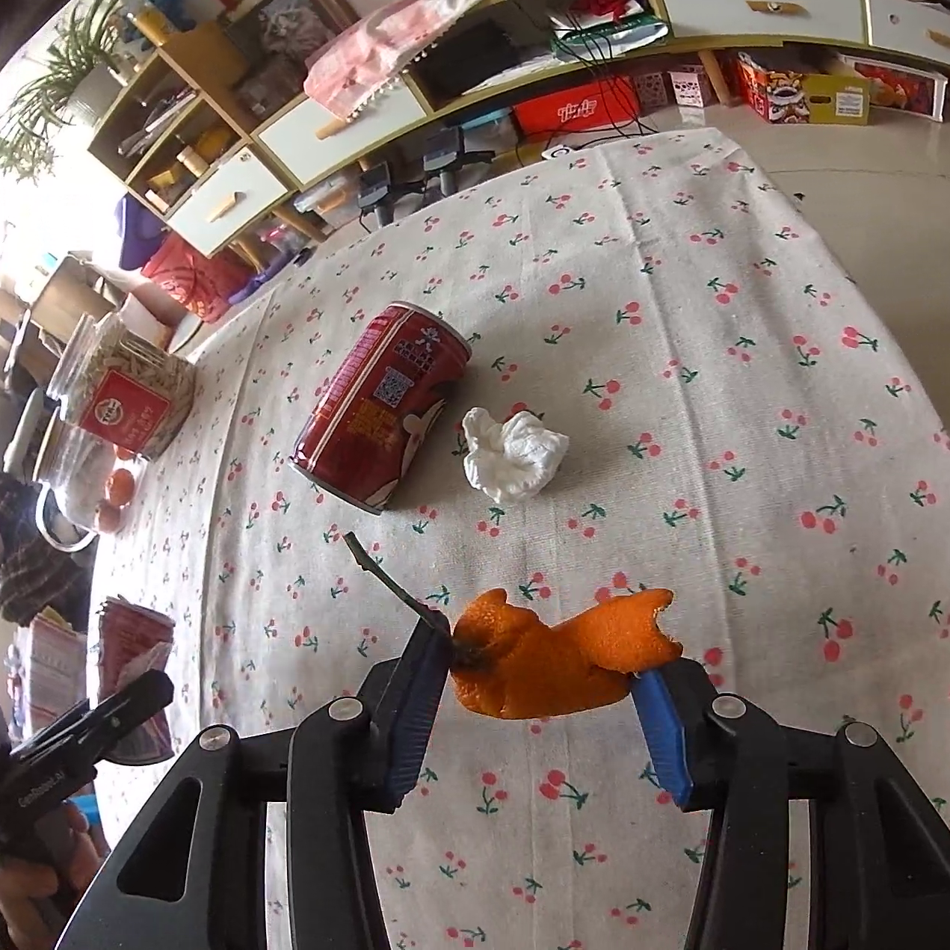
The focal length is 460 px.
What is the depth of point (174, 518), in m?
0.287
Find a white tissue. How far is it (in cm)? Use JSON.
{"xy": [511, 459], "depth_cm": 17.5}
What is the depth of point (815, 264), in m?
0.176
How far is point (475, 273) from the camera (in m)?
0.242
